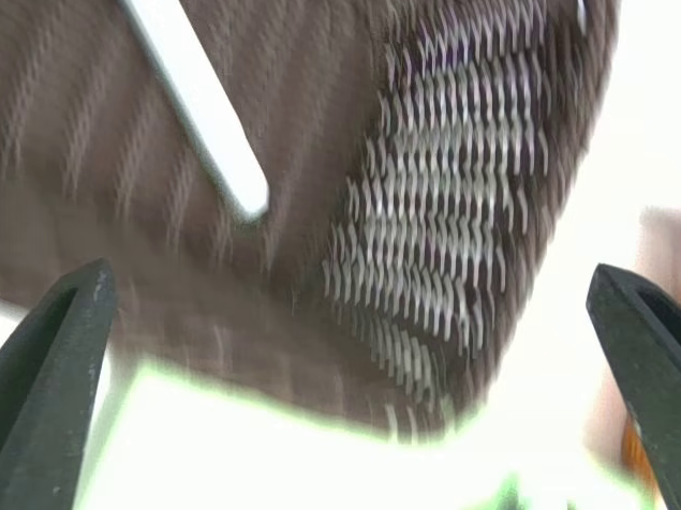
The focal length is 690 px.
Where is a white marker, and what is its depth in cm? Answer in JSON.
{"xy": [179, 63], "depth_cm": 27.0}
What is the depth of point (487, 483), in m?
0.397
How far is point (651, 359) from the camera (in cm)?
10.1
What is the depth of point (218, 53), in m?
0.279
